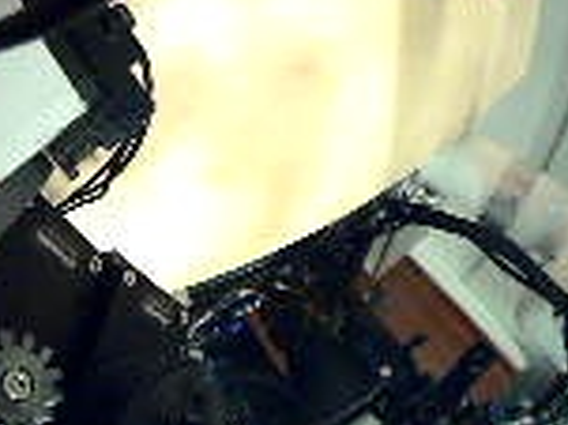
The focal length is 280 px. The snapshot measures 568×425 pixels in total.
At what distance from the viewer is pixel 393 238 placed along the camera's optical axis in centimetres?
118.2

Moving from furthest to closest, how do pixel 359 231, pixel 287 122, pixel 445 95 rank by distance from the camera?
pixel 359 231 → pixel 445 95 → pixel 287 122

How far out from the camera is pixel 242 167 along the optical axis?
0.513ft

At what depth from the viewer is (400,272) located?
1.619m

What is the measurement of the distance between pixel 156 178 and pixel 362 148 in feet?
0.494

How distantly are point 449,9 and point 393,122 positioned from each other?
0.100 meters

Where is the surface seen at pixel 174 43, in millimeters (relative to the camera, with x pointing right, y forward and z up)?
(-39, 87, 61)

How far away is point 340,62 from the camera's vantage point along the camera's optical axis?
14.3 centimetres

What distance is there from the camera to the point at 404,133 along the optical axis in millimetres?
244

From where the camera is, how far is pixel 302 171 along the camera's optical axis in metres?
0.190

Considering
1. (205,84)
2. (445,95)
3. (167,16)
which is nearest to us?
(167,16)

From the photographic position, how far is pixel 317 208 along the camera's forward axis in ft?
0.780

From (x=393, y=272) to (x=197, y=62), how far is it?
1710 millimetres

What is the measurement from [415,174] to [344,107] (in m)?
0.300

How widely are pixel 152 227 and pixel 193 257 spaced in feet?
0.161

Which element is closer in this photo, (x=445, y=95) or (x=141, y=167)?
(x=141, y=167)

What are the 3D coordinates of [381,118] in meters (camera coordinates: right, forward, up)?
(0.074, 0.205, 0.062)

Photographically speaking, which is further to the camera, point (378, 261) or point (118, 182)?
point (378, 261)

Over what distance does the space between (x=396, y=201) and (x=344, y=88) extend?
1.069 feet

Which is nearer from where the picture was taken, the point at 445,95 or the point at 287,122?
the point at 287,122

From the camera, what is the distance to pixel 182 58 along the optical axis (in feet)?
0.305

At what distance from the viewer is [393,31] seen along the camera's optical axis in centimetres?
15.3

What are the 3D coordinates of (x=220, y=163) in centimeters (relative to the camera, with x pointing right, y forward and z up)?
(-3.2, 14.5, 2.4)
